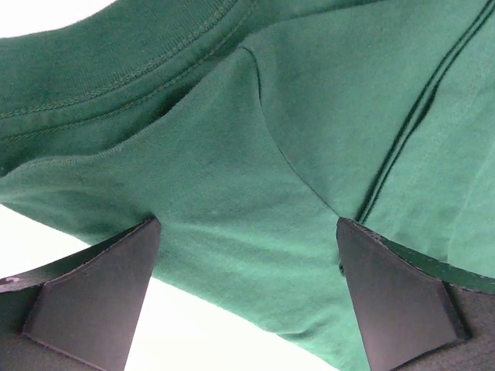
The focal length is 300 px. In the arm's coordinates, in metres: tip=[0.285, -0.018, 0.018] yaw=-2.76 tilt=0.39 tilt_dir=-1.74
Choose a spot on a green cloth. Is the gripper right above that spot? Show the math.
Green cloth: at (250, 123)
Where the gripper would land: (233, 216)
Offset right in the picture ≈ 0.011 m
Offset up in the picture ≈ 0.045 m
Picture right, in the arm's axes = (cos(yaw), sin(yaw)) = (cos(-2.76), sin(-2.76)) = (-0.928, -0.372)
Picture up, in the arm's axes = (-sin(yaw), cos(yaw)) = (0.372, -0.928)
Move = offset right × picture right + offset up × picture up = 0.011 × (-0.928, -0.372) + 0.045 × (0.372, -0.928) = (0.007, -0.046) m
Target = tip + move = (0.285, -0.018) + (0.007, -0.046) = (0.292, -0.064) m
Length of the move = √(0.007² + (-0.046)²) = 0.047 m
Lined up (within 0.02 m)? 0.047 ≥ 0.02, so no
